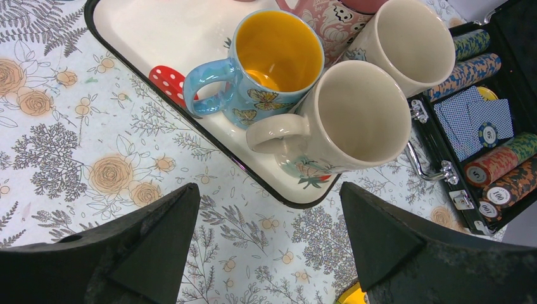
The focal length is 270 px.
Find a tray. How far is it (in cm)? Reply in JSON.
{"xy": [166, 34], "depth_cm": 33.3}
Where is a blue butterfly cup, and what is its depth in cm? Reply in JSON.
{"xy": [269, 71], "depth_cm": 33.7}
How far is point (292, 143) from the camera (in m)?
0.259
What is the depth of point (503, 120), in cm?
43.7
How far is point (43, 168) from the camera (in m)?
0.272
